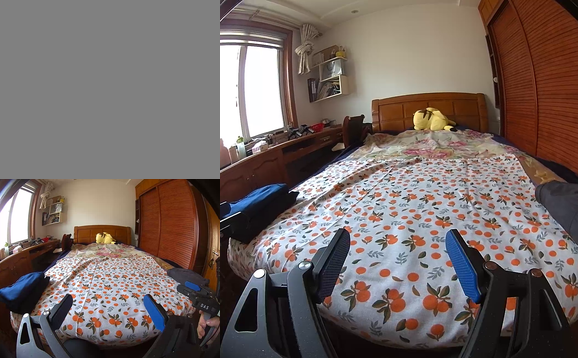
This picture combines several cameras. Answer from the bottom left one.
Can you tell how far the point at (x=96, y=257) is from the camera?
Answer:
103.0 centimeters
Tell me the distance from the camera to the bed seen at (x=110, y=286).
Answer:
49.1 centimeters
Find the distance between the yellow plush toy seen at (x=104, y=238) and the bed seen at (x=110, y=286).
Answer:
146.3 centimeters
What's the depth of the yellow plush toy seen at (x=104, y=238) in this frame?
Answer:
171.7 centimeters
